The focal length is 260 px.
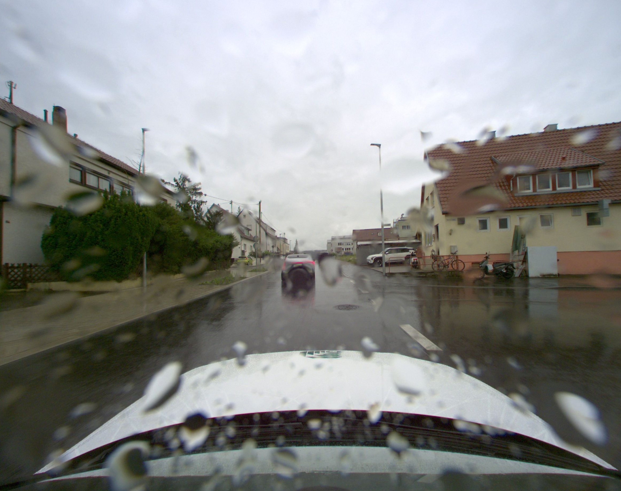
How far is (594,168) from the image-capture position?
14301mm

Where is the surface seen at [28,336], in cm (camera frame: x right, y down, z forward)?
(-1188, 381, 1109)

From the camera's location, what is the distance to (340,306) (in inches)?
287

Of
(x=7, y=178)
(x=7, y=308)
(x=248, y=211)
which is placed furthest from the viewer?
(x=248, y=211)

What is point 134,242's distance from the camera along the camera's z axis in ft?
39.0

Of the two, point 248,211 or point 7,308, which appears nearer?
point 7,308

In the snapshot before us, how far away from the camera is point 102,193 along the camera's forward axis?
12.6 m

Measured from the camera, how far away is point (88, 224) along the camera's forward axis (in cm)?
1118

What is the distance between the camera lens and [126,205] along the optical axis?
11.8 meters

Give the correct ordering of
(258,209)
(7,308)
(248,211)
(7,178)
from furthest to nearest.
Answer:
1. (248,211)
2. (258,209)
3. (7,178)
4. (7,308)

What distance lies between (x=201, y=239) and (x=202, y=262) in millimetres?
2053

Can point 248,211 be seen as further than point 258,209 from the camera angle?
Yes

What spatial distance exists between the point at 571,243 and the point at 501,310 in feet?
16.9

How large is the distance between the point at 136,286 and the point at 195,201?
1616cm

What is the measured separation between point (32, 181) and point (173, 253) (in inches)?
243

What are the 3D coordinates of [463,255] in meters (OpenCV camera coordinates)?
(9.21, 0.63, 15.29)

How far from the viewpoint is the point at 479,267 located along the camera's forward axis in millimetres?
13405

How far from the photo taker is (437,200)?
57.6 feet

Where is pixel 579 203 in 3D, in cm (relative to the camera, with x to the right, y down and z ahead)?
(1466, -225, 1374)

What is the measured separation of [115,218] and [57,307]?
165 inches

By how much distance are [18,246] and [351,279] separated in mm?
14864

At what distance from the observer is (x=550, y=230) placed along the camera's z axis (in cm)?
1421

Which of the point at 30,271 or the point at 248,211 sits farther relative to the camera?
the point at 248,211
